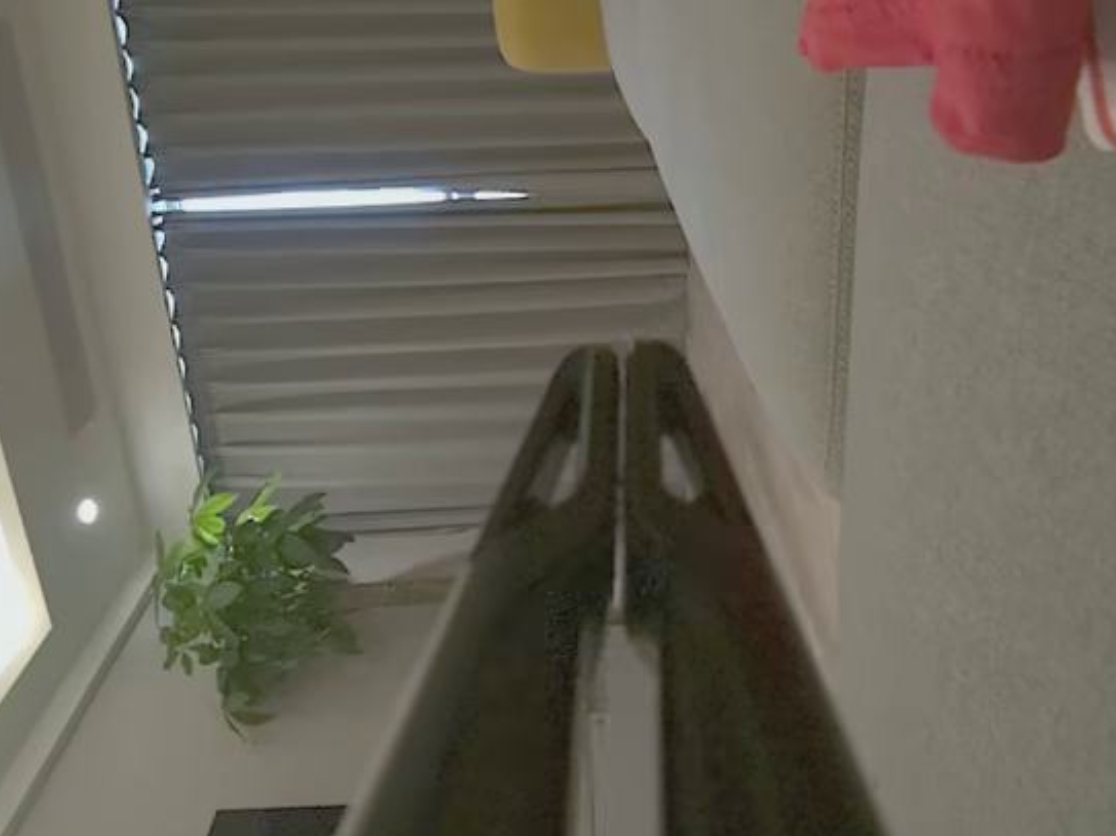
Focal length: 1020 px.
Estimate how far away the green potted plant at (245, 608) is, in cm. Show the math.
Physical size ~ 58.6 cm
Opposite edges: (156, 615), (336, 601)
Apparent size = sqrt((336 - 156)**2 + (615 - 601)**2) = 181 px
Depth = focal length * physical size / apparent size = 1020 * 58.6 / 181 = 330.2 cm
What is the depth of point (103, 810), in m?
2.998
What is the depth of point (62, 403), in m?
3.616
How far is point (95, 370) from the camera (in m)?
3.846
